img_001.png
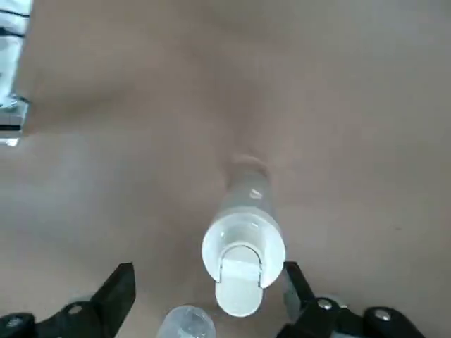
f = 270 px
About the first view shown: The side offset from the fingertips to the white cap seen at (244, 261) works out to 0.019 m to the right.
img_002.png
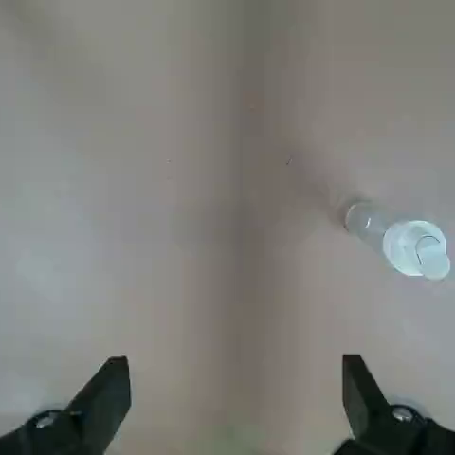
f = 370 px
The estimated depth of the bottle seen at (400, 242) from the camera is 0.388 m.
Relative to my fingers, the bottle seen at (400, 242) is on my right.
